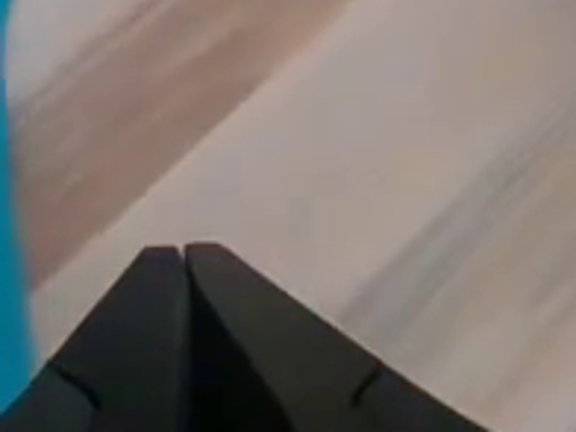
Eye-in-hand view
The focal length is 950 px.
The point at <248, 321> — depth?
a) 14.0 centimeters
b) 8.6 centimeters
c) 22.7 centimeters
b) 8.6 centimeters
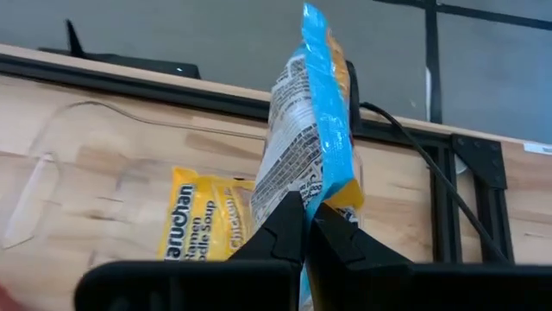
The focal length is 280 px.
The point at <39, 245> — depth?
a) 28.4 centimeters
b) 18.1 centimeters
a) 28.4 centimeters
